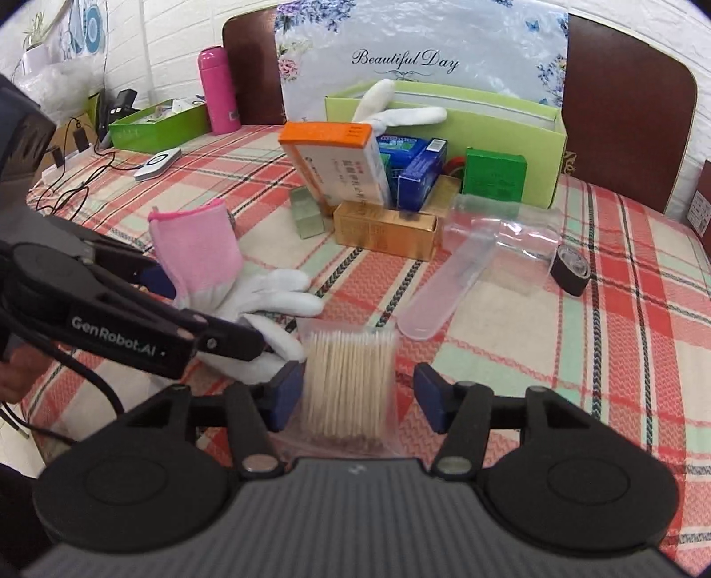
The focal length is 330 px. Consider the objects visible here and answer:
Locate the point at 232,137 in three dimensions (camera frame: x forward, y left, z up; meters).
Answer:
(0.542, 0.231, 0.281)

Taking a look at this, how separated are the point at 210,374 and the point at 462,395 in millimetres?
156

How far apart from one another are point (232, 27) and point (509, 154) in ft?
2.015

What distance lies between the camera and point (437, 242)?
27.0 centimetres

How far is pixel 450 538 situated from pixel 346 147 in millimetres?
211

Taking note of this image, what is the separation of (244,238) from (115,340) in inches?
8.57

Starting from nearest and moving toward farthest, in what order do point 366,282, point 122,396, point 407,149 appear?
1. point 122,396
2. point 366,282
3. point 407,149

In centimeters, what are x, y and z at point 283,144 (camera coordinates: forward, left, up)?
(21.7, 5.2, 10.2)

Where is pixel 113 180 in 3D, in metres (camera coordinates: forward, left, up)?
(0.460, 0.442, 0.195)

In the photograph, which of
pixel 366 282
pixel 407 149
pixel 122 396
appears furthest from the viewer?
pixel 407 149

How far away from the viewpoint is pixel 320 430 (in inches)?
5.41

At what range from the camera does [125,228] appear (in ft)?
1.087

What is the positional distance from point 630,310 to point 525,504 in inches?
10.45

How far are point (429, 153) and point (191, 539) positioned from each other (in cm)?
31.3

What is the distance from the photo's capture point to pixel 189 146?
535 mm

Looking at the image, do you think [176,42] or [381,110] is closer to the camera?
[381,110]

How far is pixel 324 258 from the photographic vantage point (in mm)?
266

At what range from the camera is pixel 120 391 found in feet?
0.565

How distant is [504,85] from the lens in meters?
0.363

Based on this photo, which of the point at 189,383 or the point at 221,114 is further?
the point at 221,114

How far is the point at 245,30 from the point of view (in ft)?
1.586

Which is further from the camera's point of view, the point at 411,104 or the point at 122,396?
the point at 411,104

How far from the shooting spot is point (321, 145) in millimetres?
208
